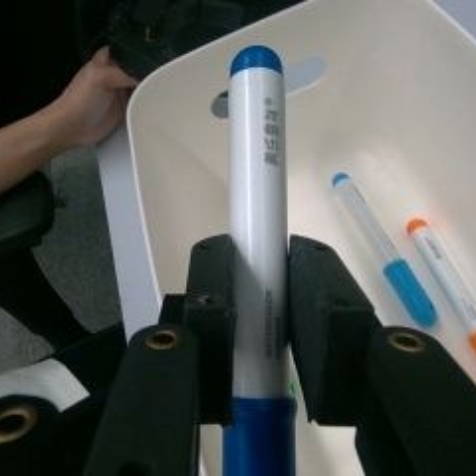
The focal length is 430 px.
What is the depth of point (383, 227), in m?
0.317
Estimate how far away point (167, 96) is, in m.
0.276
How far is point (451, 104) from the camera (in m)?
0.246
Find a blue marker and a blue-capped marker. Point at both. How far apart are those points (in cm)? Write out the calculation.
Blue marker: at (258, 439), depth ≈ 9.0 cm
Blue-capped marker: at (399, 272), depth ≈ 28.8 cm
Offset in the image plane ≈ 11.6 cm
Depth offset = 28.8 − 9.0 = 19.8 cm
Distance = √(offset in the image plane² + depth offset²) = √(11.6² + 19.8²) = 22.9 cm
